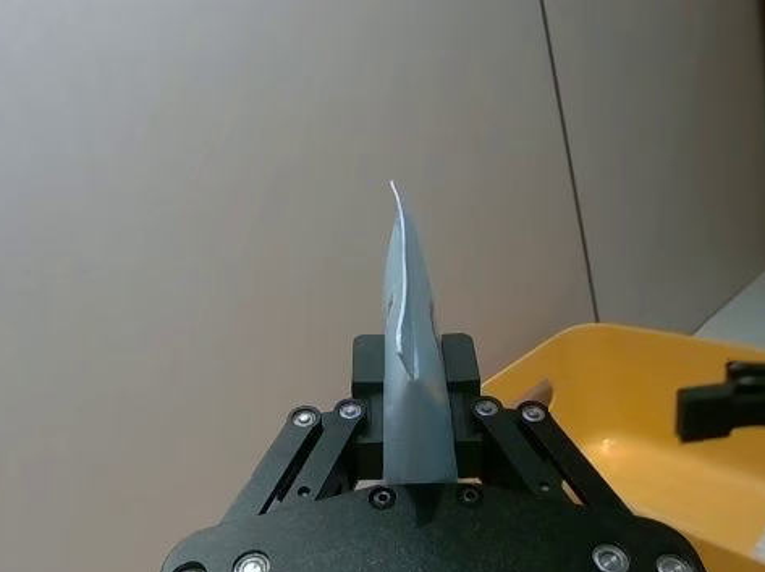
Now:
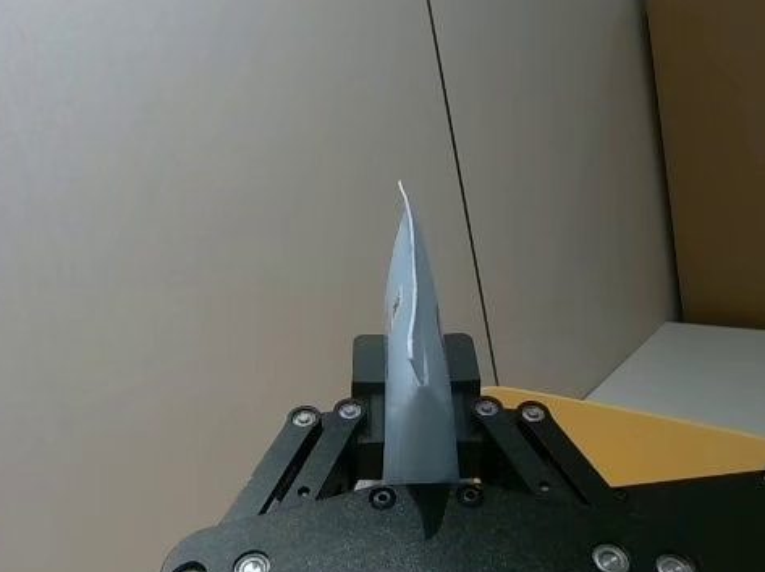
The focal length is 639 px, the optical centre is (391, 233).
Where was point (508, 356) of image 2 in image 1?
[609, 296]
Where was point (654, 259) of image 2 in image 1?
[761, 197]
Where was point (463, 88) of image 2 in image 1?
[563, 17]
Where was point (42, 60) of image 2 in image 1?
[158, 0]
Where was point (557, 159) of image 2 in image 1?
[660, 91]
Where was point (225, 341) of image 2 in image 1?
[335, 277]
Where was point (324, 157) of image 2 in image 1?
[425, 92]
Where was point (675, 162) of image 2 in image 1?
out of view
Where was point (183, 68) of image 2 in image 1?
[288, 4]
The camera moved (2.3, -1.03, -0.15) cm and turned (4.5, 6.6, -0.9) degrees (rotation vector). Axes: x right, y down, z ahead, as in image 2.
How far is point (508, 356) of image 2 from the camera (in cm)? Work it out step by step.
Same point in image 1: (609, 296)
Lens distortion: small
Corrected for the turn = (609, 296) rotated by (-4.5, -6.6, 0.9) degrees = (530, 347)
Disparity in x = 530 − 508 = 22 px
Pixels from centre = 530 − 391 = 139 px
Depth = (focal length × move right − pixels from centre × move ahead) / disparity = (639 × 2.3 − 139 × (-0.15)) / 22 = (1469.7 − (-20.85)) / 22 = 1490.55 / 22 = 67.8 cm
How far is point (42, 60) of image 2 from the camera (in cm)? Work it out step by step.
Same point in image 1: (158, 0)
Lens distortion: small
Corrected for the turn = (158, 0) rotated by (-4.5, -6.6, 0.9) degrees = (81, 41)
Disparity in x = 81 − 42 = 39 px
Pixels from centre = 81 − 391 = -310 px
Depth = (focal length × move right − pixels from centre × move ahead) / disparity = (639 × 2.3 − (-310) × (-0.15)) / 39 = (1469.7 − 46.5) / 39 = 1423.2 / 39 = 36.5 cm
